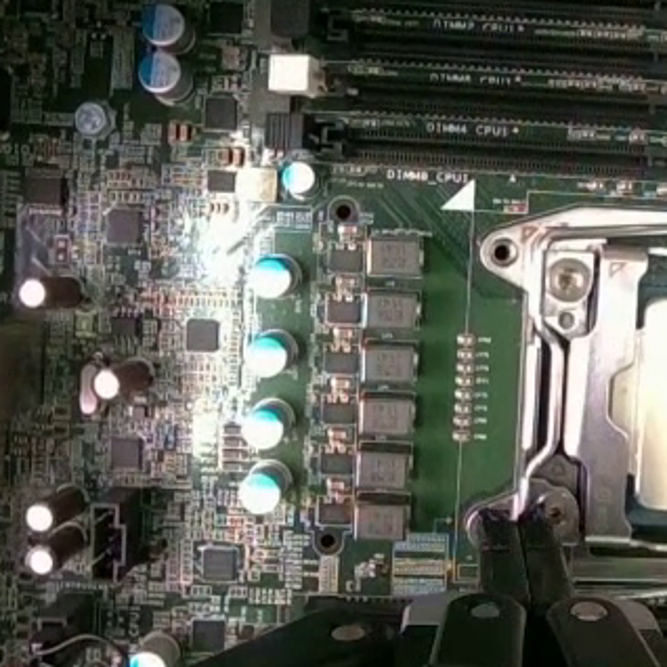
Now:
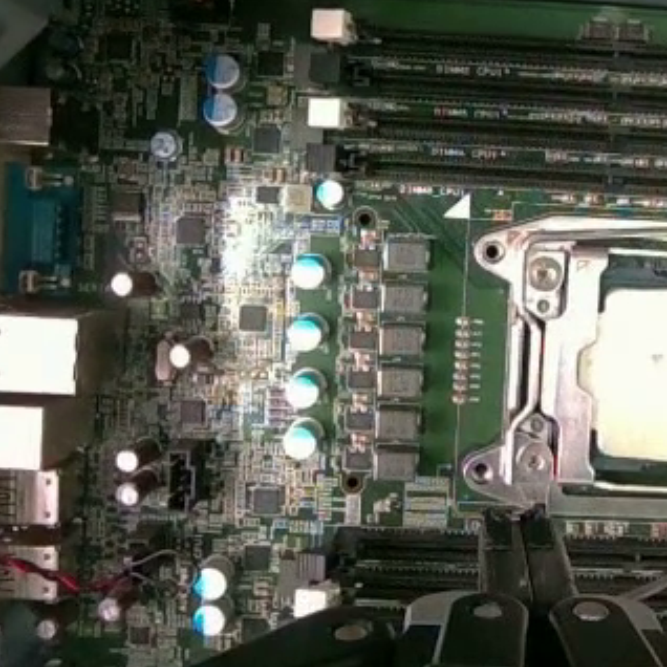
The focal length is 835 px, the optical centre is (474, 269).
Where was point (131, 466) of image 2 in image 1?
[44, 524]
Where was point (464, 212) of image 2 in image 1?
[467, 203]
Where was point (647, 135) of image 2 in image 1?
out of view
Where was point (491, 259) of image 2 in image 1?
[501, 261]
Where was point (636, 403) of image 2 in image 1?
out of view
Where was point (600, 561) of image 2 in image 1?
hidden
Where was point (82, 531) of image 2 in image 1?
out of view
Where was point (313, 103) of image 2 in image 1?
[275, 62]
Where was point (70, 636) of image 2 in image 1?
out of view
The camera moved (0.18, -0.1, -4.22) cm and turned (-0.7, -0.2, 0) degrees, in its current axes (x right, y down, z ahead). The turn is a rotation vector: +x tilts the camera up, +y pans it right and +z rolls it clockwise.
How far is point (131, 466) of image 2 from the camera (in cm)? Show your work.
In image 1: (44, 524)
Lens distortion: small
Corrected for the turn = (44, 524) rotated by (0.7, 0.2, 0) degrees = (49, 512)
Disparity in x = 49 - 131 = -82 px
Pixels from centre = 49 - 474 = -425 px
Depth = (focal length * move right - pixels from centre * move ahead) / disparity = (835 * 0.18 - (-425) * (-4.22)) / (-82) = (150.3 - 1793.5) / (-82) = -1643.2 / (-82) = 20.0 cm
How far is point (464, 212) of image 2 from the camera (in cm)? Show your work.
In image 1: (467, 203)
Lens distortion: small
Corrected for the turn = (467, 203) rotated by (0.7, 0.2, 0) degrees = (470, 193)
Disparity in y = 193 - 212 = -19 px
Pixels from centre = 193 - 269 = -76 px
Depth = (focal length * move down - pixels from centre * move ahead) / disparity = (835 * (-0.1) - (-76) * (-4.22)) / (-19) = (-83.5 - 320.72) / (-19) = -404.22 / (-19) = 21.3 cm
